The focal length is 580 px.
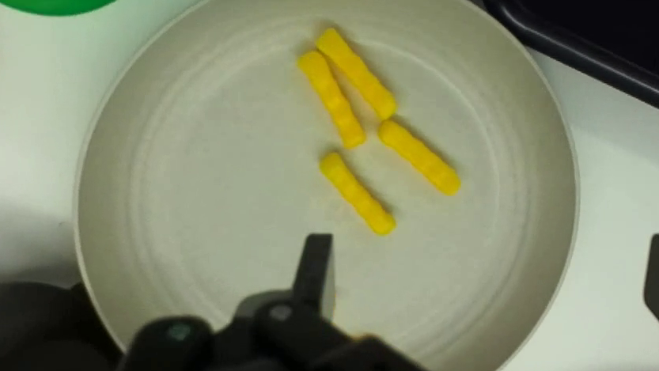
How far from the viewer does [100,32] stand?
0.933 ft

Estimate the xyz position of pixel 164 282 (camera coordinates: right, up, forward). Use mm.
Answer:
(-86, -51, 317)

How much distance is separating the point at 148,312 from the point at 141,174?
0.074m

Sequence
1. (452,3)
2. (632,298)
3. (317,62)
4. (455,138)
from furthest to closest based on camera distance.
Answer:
(632,298)
(455,138)
(317,62)
(452,3)

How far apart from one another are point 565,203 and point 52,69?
0.858ft

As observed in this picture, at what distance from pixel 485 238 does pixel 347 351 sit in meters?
0.237

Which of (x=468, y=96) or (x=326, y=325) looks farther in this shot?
(x=468, y=96)

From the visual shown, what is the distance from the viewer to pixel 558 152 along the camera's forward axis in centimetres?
28.3

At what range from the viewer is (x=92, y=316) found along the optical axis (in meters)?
0.304

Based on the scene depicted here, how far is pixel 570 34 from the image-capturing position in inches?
10.53

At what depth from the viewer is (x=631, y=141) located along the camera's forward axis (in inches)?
12.36

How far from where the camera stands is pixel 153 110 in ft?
0.939

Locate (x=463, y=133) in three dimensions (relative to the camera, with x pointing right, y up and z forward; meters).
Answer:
(0.071, 0.027, 0.299)

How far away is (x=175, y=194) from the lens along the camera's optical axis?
1.001ft

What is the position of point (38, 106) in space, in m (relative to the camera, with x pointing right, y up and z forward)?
(-0.140, 0.039, 0.294)

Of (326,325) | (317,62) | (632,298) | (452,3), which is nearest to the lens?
(326,325)

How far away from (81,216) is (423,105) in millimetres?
172

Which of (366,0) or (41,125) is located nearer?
(366,0)

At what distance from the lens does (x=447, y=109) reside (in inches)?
11.63

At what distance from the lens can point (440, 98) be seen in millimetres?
294

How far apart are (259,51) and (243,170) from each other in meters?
0.061

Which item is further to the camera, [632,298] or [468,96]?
[632,298]

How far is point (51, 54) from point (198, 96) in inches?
2.76
